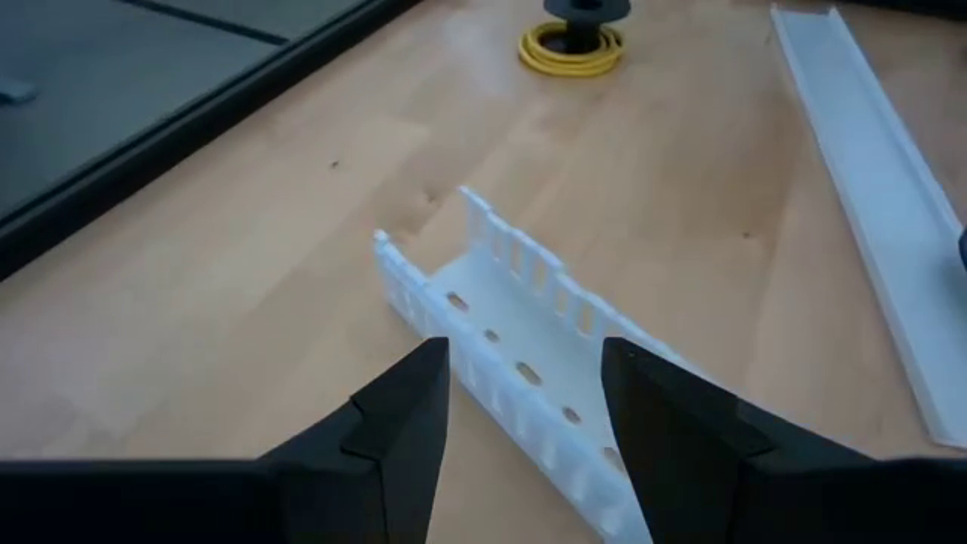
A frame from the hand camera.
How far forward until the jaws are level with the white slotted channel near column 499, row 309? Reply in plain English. The gripper's remaining advance to be level with the white slotted channel near column 499, row 309 is 12.0 cm.
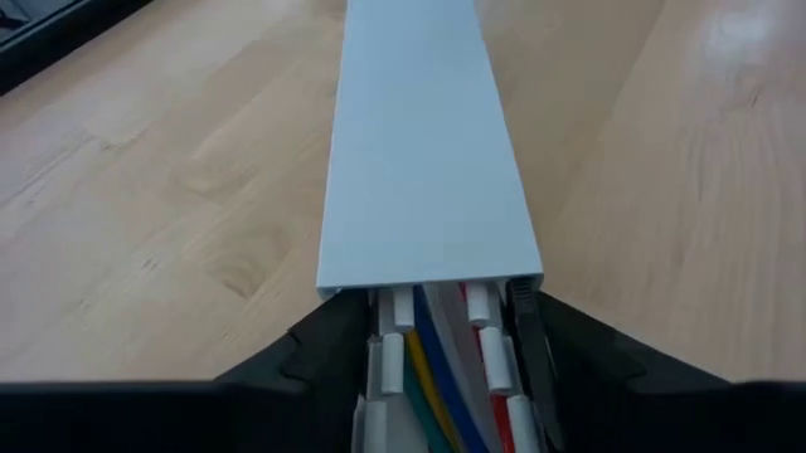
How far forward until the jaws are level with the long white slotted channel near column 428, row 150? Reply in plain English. The gripper's remaining advance to be level with the long white slotted channel near column 428, row 150 is 2.4 cm.
